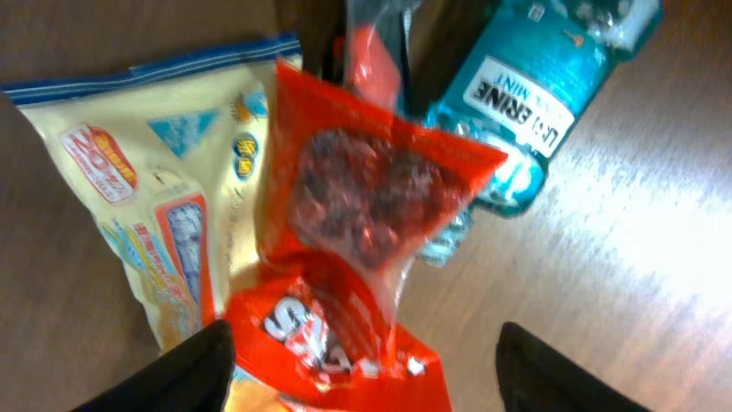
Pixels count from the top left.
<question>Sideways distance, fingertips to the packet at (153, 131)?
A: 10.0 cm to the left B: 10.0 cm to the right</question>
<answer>A: 10.0 cm to the left</answer>
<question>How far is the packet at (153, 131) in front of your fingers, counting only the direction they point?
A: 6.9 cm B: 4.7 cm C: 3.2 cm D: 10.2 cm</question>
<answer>D: 10.2 cm</answer>
